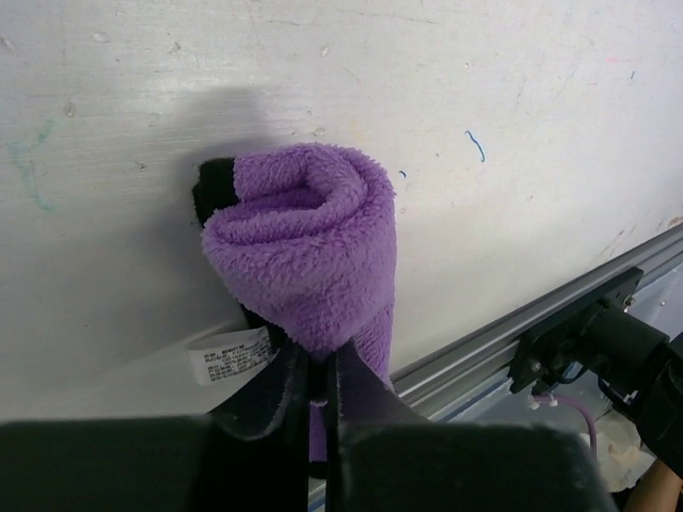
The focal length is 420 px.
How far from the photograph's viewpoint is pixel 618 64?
9.09 inches

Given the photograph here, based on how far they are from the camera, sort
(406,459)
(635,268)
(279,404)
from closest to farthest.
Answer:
1. (406,459)
2. (279,404)
3. (635,268)

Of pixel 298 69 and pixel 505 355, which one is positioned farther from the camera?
pixel 505 355

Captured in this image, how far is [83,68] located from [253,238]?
2.18 inches

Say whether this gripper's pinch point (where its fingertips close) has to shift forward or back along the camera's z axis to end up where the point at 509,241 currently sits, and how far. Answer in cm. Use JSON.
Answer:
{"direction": "forward", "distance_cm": 10.6}

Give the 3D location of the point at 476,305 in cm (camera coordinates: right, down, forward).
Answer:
(8.3, 3.0, 26.9)

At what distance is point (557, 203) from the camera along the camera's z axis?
0.877 feet

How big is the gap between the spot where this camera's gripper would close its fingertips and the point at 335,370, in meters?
0.051

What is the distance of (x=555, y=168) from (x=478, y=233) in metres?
0.066

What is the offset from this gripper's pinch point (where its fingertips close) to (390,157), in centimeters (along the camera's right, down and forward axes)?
(2.5, -6.5, 1.5)

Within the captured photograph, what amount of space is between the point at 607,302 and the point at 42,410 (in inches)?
16.40

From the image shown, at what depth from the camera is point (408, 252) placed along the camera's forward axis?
20.0 centimetres

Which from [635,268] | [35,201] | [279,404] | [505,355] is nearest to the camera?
[279,404]

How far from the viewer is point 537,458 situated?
3.2 centimetres

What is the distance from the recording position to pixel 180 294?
13.8 centimetres

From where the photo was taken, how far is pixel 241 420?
6.9cm

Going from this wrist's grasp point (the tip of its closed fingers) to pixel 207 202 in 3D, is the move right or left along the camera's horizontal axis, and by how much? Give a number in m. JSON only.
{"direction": "left", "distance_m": 0.034}

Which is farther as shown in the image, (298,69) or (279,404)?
(298,69)

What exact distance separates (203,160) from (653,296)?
0.625 m

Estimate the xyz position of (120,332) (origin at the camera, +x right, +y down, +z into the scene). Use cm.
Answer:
(-7.3, 2.3, 13.1)

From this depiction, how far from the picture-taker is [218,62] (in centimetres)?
11.1

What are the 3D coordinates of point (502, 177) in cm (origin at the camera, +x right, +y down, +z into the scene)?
(8.0, -4.3, 21.6)

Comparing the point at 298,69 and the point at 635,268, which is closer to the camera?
the point at 298,69

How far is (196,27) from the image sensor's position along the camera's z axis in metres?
0.104

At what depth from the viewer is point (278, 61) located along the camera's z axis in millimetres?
120

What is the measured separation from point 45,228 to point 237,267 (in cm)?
5.5

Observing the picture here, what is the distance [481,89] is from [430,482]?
0.177m
